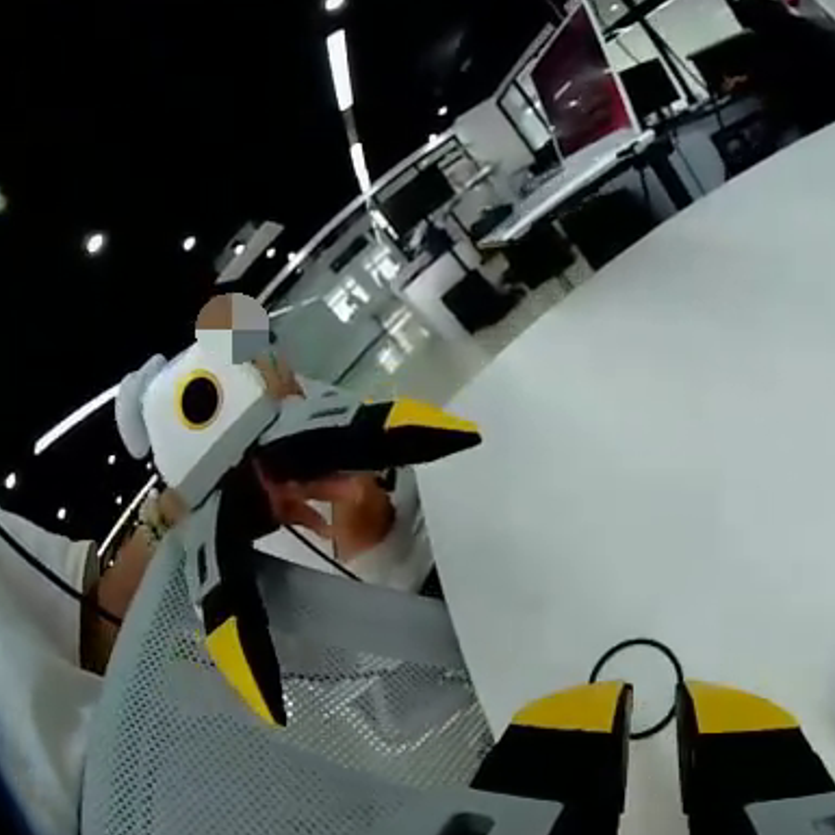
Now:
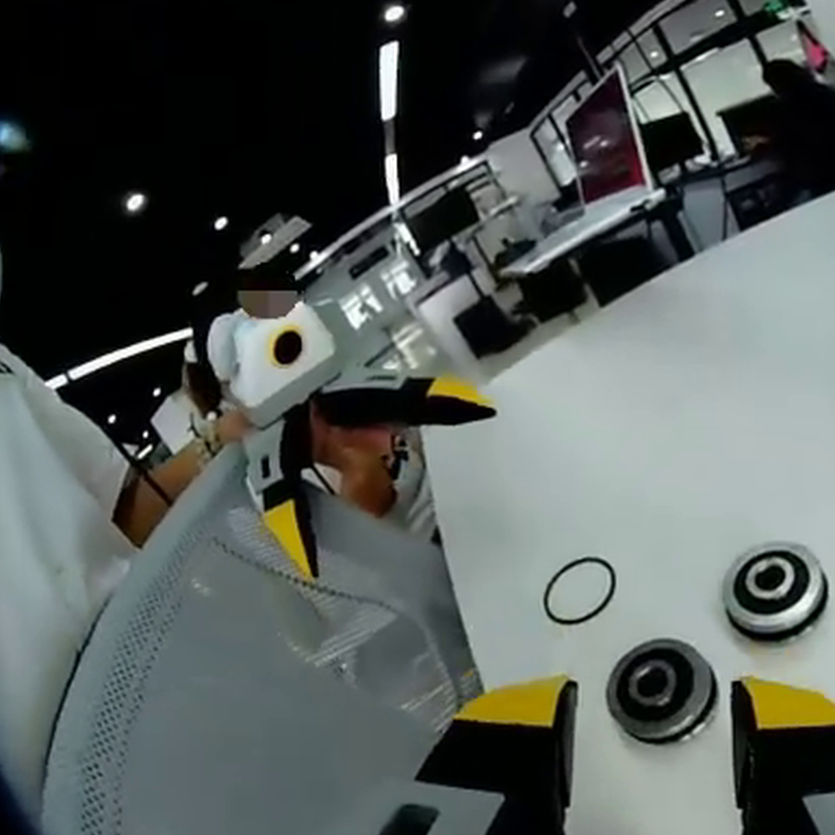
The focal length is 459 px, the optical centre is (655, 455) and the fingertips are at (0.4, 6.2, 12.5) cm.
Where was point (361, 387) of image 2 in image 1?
[305, 429]
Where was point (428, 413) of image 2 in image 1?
[392, 449]
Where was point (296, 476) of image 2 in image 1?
[245, 562]
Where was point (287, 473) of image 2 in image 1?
[226, 572]
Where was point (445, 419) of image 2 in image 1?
[415, 454]
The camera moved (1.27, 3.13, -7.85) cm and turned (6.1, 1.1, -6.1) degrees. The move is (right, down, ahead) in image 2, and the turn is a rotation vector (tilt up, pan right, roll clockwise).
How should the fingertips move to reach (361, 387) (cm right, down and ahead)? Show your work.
Match in image 1: (305, 429)
Lens distortion: too large to triangulate
Depth ≈ 25.8 cm
Right of the camera ≈ -19.6 cm
Down from the camera ≈ -4.5 cm
Offset = (right, down, depth) - fingertips = (-19.6, -4.5, 25.8) - (0.4, 6.2, 12.5) = (-20.0, -10.7, 13.3) cm
Would closing now pinch that exact spot? no
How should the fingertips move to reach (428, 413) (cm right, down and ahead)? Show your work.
Match in image 1: (392, 449)
Lens distortion: noticeable, but triangulation still works here
With the camera's turn undone = (392, 449) rotated by (-6.1, -1.1, 6.1) degrees = (379, 469)
Parallax in y = 469 - 413 = 56 px
Pixels from centre = 469 - 455 = 14 px
Depth = (focal length · move down - pixels from centre · move ahead) / parallax = (459 · 3.13 - 14 · (-7.85)) / 56 = (1436.67 - (-109.9)) / 56 = 1546.57 / 56 = 27.6 cm
Right of the camera ≈ -15.0 cm
Down from the camera ≈ -2.8 cm
Offset = (right, down, depth) - fingertips = (-15.0, -2.8, 27.6) - (0.4, 6.2, 12.5) = (-15.4, -9.0, 15.1) cm
Would closing now pinch that exact spot? no
